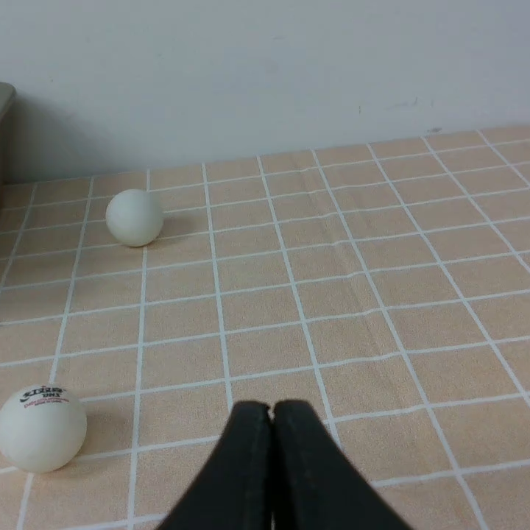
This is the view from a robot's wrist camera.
Q1. gripper aperture needed for the ball near (x=40, y=420) in centimeters?
A1. approximately 3.9 centimeters

Q2. What depth does the camera see the ball near (x=40, y=420) at in centimeters?
A2. approximately 29.1 centimeters

